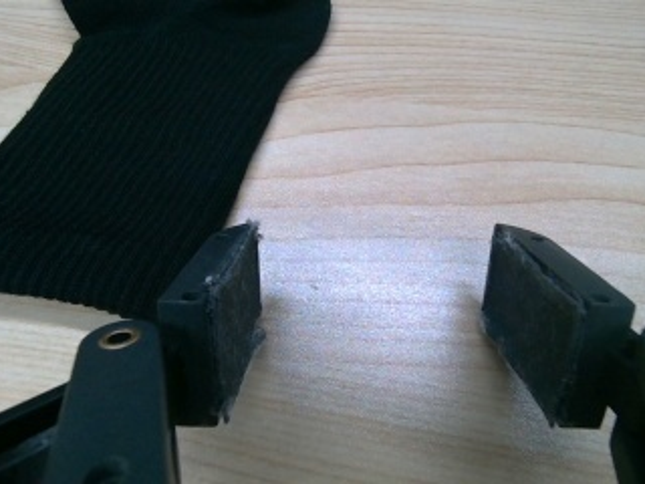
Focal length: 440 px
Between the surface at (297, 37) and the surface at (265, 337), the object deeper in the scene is the surface at (297, 37).
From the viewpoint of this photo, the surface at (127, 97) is 14 cm away.
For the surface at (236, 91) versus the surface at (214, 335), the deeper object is the surface at (236, 91).
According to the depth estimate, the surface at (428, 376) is 10 cm from the camera.
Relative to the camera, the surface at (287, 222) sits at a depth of 12 cm.
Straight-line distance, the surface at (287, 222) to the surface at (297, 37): 8 cm.
